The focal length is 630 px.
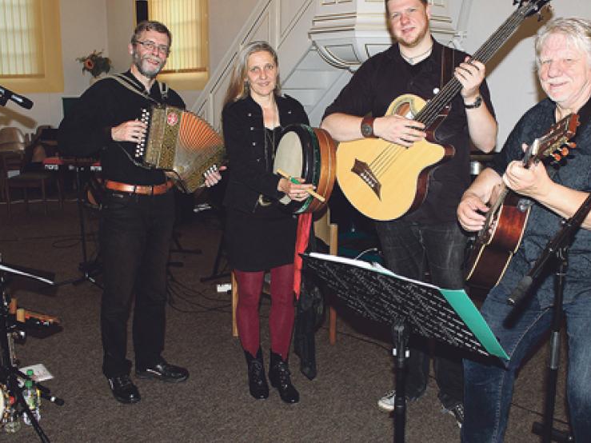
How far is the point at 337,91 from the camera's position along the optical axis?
6.58 metres

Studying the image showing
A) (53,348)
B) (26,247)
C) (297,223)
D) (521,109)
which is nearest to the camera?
(297,223)

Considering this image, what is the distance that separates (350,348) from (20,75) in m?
9.08

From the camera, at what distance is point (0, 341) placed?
9.93 ft

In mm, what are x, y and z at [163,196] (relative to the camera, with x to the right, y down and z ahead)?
(-679, -130, 3301)

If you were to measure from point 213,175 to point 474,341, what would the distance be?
190 centimetres

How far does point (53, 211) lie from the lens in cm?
886

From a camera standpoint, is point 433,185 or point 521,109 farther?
point 521,109

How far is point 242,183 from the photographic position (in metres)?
3.13

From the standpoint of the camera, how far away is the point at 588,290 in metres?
1.94

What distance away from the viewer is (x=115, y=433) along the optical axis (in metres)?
3.07

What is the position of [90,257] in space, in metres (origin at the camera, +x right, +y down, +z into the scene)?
(-1.97, 0.35, 6.21)

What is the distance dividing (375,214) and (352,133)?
0.40m

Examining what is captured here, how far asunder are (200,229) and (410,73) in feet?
16.7

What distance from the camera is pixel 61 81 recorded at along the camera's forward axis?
36.8ft

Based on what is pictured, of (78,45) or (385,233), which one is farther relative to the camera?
(78,45)

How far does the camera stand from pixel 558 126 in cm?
181

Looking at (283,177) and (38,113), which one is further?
(38,113)

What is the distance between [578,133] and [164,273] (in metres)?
2.25

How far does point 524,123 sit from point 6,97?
307 cm

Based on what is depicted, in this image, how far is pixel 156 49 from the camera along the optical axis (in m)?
3.12

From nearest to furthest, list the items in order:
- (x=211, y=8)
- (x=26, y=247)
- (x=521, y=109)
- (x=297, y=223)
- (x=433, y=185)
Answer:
(x=433, y=185)
(x=297, y=223)
(x=521, y=109)
(x=26, y=247)
(x=211, y=8)

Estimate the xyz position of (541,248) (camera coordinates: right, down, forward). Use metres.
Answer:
(0.83, 0.09, 2.09)
